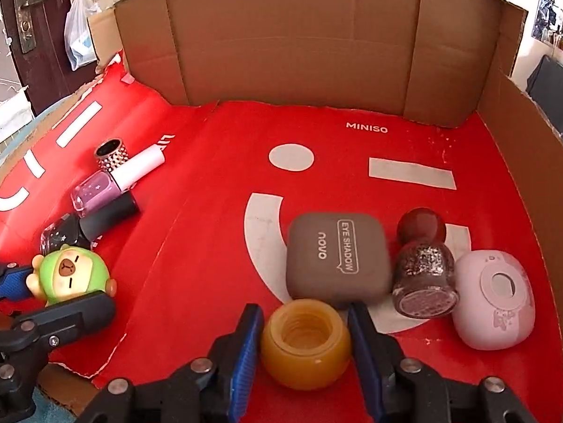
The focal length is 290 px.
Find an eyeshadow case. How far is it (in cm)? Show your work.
Pixel: (336, 260)
Edges: (285, 260), (390, 260)
Size in the image = 390 − 285 = 105 px
Real size ≈ 4.7 cm
Depth = focal length × real size / size in the image = 290 × 4.7 / 105 = 13.0 cm
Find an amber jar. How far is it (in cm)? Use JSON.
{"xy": [306, 343], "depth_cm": 10.7}
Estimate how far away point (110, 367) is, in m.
0.106
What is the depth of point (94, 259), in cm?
12.1
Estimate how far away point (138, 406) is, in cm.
6.2
